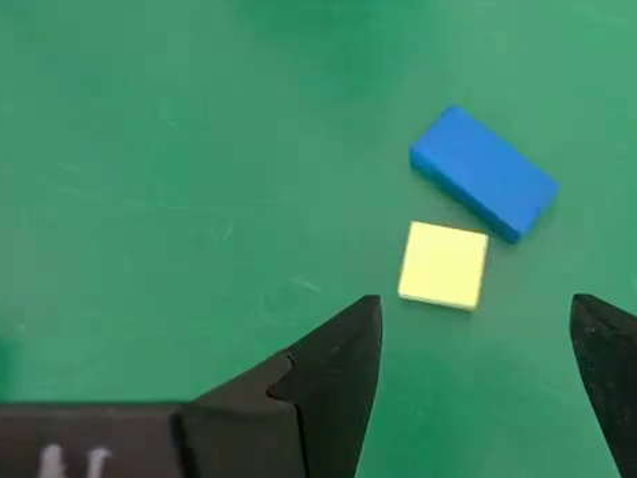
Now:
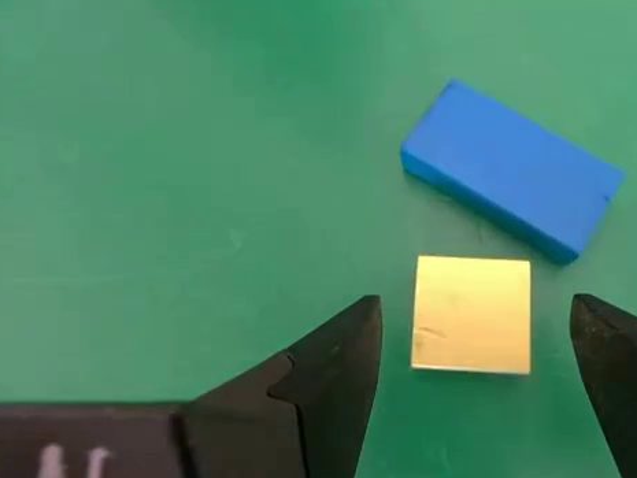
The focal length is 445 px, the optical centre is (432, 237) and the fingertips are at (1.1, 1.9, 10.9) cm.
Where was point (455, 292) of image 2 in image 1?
[434, 250]
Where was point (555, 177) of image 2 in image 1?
[512, 181]
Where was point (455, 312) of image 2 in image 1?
[432, 263]
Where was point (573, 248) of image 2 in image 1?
[517, 231]
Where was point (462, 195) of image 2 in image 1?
[447, 184]
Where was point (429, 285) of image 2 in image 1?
[416, 240]
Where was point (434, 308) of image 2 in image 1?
[419, 259]
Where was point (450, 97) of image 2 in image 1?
[450, 118]
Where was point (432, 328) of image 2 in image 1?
[415, 271]
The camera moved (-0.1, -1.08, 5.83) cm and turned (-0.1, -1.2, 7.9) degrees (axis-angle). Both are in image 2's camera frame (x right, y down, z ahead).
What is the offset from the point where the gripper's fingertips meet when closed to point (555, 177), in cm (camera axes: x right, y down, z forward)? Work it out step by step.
In image 1: (512, 181)
Lens distortion: small
With the camera's turn undone = (512, 181) rotated by (0.1, 1.2, -7.9) degrees = (513, 169)
Parallax in x = 513 − 555 = -42 px
Pixels from centre = 513 − 432 = 81 px
Depth = (focal length × move right − pixels from centre × move ahead) / parallax = (445 × (-0.1) − 81 × 5.83) / (-42) = (-44.5 − 472.23) / (-42) = -516.73 / (-42) = 12.3 cm
Right of the camera = (x − centre x) × depth / focal length = (555 − 432) × 12.3 / 445 = 3.4 cm
Down from the camera = (y − centre y) × depth / focal length = (177 − 237) × 12.3 / 445 = -1.7 cm
From the fingertips = (right, down, depth) − fingertips = (3.4, -1.7, 12.3) − (1.1, 1.9, 10.9) = (2.3, -3.6, 1.4) cm
Between the fingers? no
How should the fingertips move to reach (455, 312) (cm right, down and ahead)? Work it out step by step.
In image 1: (432, 263)
Lens distortion: small
With the camera's turn undone = (432, 263) rotated by (0.1, 1.2, -7.9) degrees = (445, 261)
Parallax in y = 261 − 312 = -51 px
Pixels from centre = 261 − 237 = 24 px
Depth = (focal length × move down − pixels from centre × move ahead) / parallax = (445 × (-1.08) − 24 × 5.83) / (-51) = (-480.6 − 139.92) / (-51) = -620.52 / (-51) = 12.2 cm
Right of the camera = (x − centre x) × depth / focal length = (455 − 432) × 12.2 / 445 = 0.6 cm
Down from the camera = (y − centre y) × depth / focal length = (312 − 237) × 12.2 / 445 = 2.1 cm
From the fingertips = (right, down, depth) − fingertips = (0.6, 2.1, 12.2) − (1.1, 1.9, 10.9) = (-0.5, 0.2, 1.3) cm
Between the fingers? maybe
